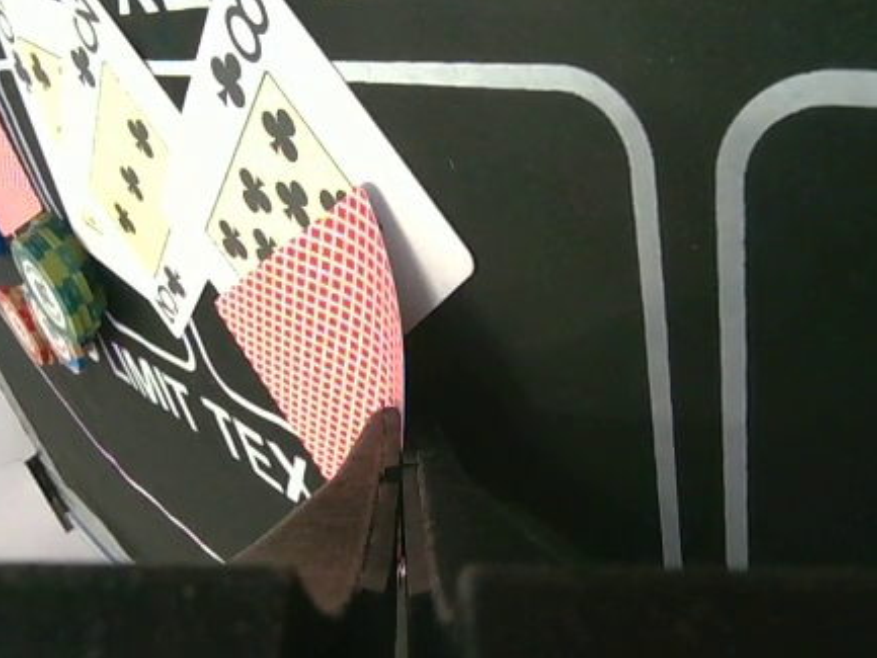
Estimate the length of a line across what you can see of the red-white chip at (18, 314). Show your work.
True span ≈ 3.8 cm
Edges: (5, 288), (43, 364)
Span in the image = √((43 - 5)² + (364 - 288)²) = 85 px
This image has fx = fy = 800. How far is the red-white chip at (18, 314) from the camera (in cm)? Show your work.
Depth = focal length · true span / span in the image = 800 · 3.8 / 85 = 35.8 cm
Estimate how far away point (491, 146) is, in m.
0.101
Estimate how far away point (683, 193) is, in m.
0.083
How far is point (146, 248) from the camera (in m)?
0.215
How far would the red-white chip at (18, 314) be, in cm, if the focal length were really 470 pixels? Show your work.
Depth = focal length · true span / span in the image = 470 · 3.8 / 85 = 21.0 cm
